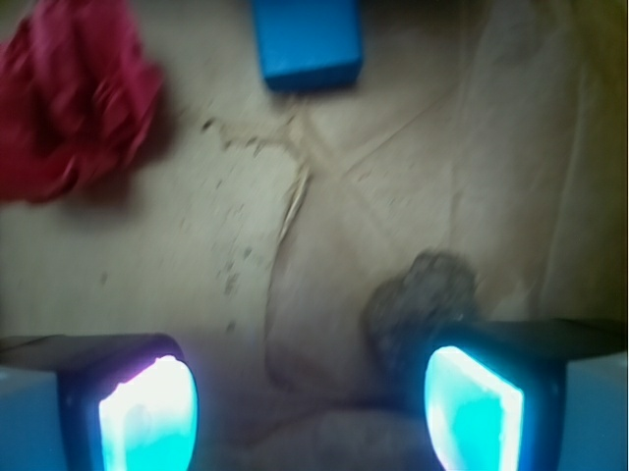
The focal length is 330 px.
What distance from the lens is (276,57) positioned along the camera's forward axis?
0.09 m

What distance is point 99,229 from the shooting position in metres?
0.10

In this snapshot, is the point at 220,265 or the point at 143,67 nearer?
the point at 143,67

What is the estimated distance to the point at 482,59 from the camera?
0.340 ft

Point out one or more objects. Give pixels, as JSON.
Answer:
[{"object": "rock", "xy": [425, 296]}]

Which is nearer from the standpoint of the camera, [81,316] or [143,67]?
[143,67]

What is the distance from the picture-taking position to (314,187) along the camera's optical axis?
0.11 m

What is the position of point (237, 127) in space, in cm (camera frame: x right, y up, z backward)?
(-2.1, 3.9, -11.2)

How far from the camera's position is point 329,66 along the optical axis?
0.302 ft

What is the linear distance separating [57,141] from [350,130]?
8.6cm

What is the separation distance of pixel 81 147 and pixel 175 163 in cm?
3.4

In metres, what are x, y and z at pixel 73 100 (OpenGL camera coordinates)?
(-0.055, 0.034, -0.074)

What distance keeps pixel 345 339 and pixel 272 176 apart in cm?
6.2

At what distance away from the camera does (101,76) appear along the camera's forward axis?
0.264ft

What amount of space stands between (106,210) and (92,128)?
0.03 meters

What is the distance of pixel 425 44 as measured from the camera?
108 millimetres

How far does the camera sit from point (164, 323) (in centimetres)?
10.7
